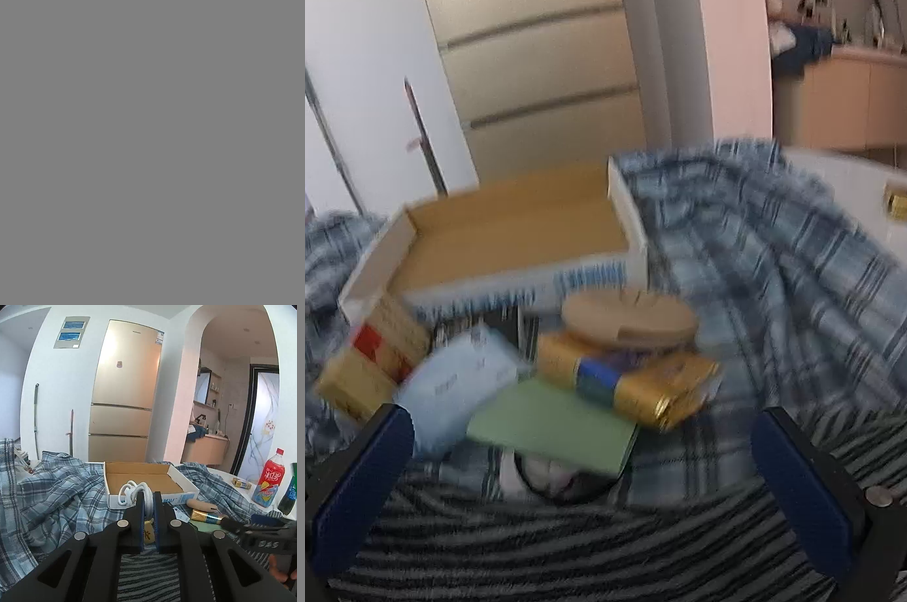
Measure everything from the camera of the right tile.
* **camera depth of the light blue tissue pack seen at column 459, row 379 (m):** 0.209
* **dist the light blue tissue pack seen at column 459, row 379 to the striped cloth seen at column 581, row 568 (m):** 0.123
* **the yellow carton seen at column 378, row 356 depth (m):** 0.224
* **measured depth of the striped cloth seen at column 581, row 568 (m):** 0.128
* **farther one between the spot at pixel column 497, row 157 and the box seen at column 508, row 241:** spot at pixel column 497, row 157
